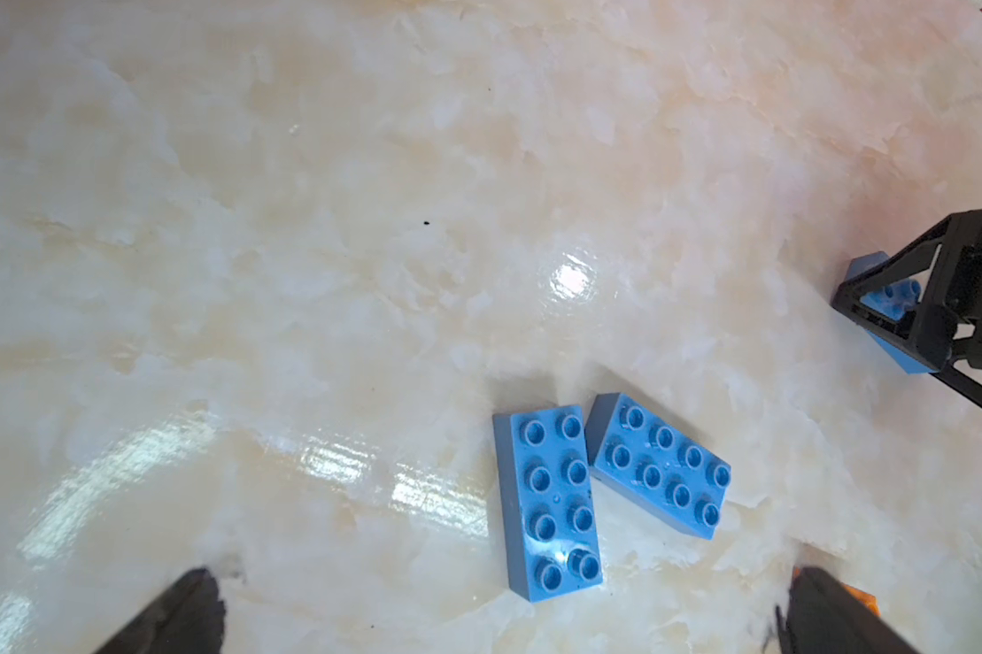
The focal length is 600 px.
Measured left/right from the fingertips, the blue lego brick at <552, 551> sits 16 millimeters to the right.
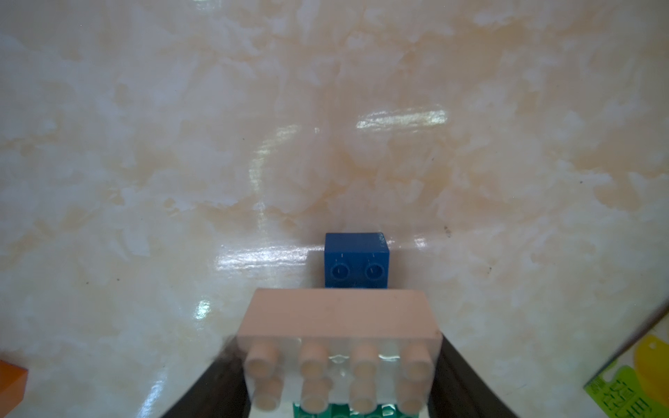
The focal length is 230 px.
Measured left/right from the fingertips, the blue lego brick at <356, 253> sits 10 millimeters to the right.
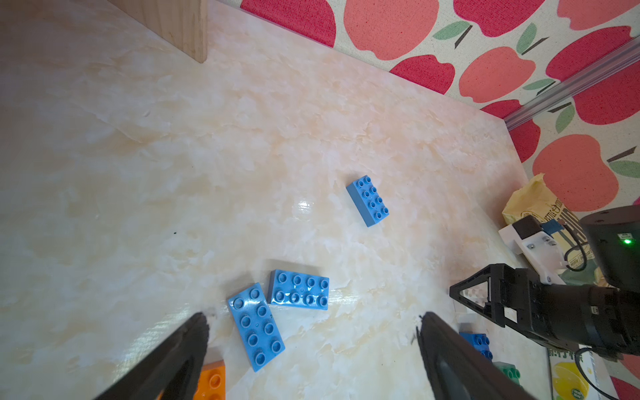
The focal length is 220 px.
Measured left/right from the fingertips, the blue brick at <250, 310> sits 63 millimeters to the left.
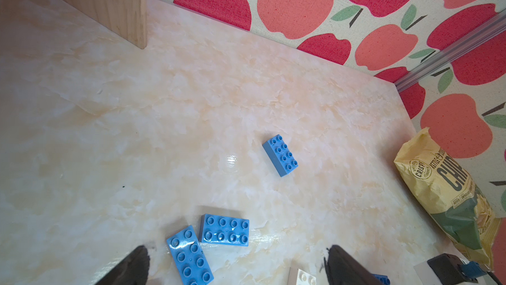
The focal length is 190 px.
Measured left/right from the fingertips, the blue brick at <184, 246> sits 65 millimeters to the left.
